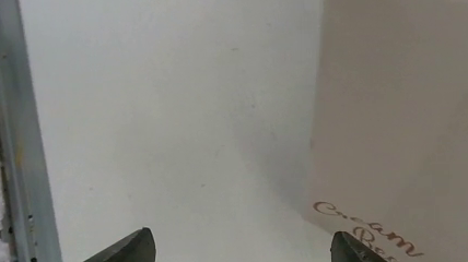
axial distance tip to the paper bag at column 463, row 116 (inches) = 1.6
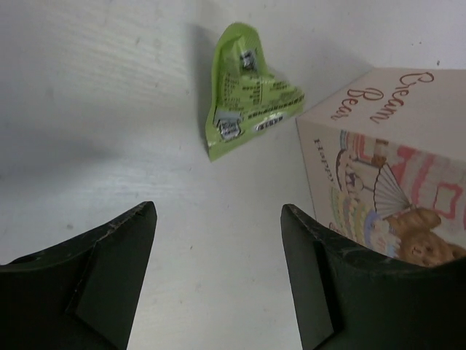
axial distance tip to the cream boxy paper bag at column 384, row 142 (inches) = 2.2
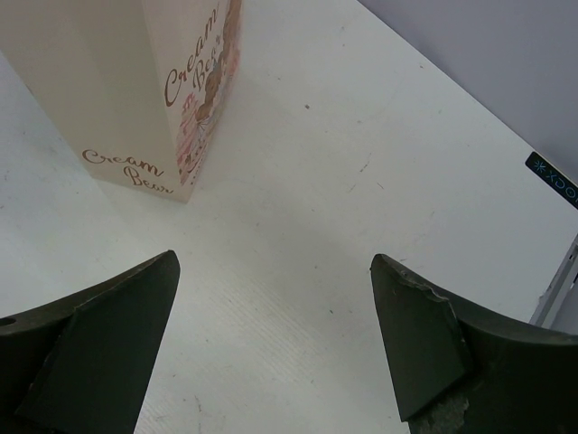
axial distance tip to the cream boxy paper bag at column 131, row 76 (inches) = 5.0
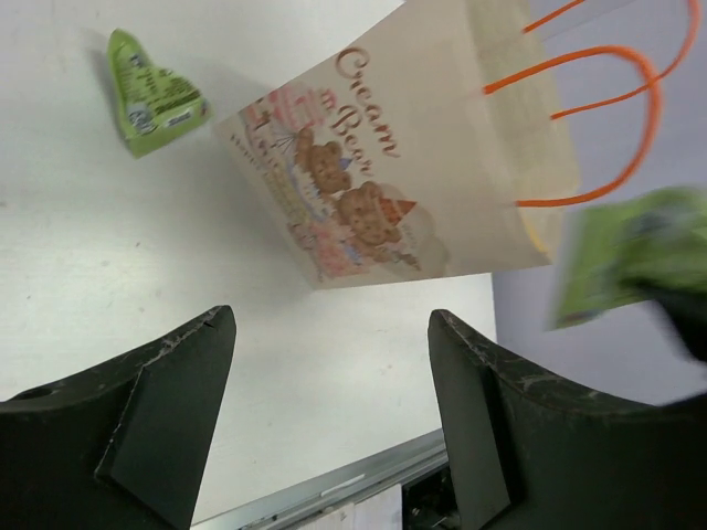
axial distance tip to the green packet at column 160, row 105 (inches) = 10.3
